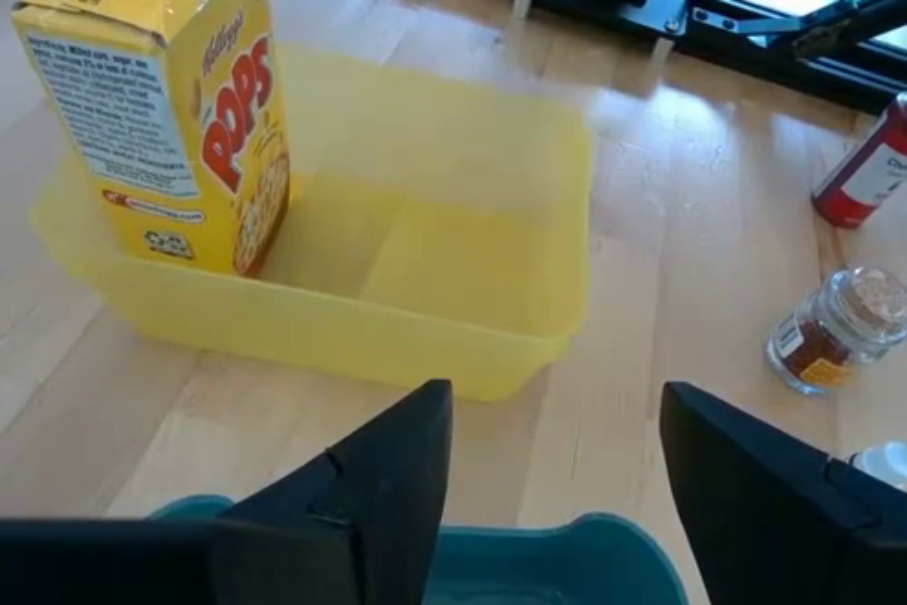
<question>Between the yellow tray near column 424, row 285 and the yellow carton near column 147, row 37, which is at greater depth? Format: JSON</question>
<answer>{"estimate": "yellow tray"}</answer>
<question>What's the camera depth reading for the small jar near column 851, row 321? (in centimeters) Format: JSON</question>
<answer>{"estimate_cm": 25.1}</answer>
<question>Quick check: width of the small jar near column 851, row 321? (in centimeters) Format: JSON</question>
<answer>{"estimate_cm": 3.7}</answer>
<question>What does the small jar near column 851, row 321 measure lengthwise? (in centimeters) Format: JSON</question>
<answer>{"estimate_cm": 6.5}</answer>
